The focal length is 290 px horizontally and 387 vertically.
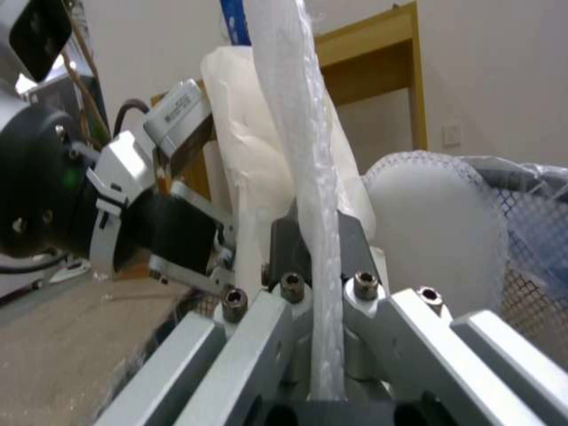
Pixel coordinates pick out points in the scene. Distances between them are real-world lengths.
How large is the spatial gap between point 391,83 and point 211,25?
3.673 feet

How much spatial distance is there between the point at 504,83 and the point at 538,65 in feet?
0.470

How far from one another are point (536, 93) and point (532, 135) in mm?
159

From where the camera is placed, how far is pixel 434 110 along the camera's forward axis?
1598mm

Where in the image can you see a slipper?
(307,148)

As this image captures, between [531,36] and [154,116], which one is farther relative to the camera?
[531,36]

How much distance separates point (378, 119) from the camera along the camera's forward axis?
1643 millimetres

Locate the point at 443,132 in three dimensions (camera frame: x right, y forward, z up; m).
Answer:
(0.887, 1.606, 0.343)

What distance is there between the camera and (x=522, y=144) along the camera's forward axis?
1.509 m

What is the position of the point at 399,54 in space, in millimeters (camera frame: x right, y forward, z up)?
(521, 1302, 543)

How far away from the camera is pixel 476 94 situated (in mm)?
1527

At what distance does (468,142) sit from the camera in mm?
1579

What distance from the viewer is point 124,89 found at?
206.0 centimetres

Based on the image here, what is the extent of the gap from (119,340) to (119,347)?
0.061 meters

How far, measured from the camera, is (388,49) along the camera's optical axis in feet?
4.129

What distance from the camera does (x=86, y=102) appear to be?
239.7 cm
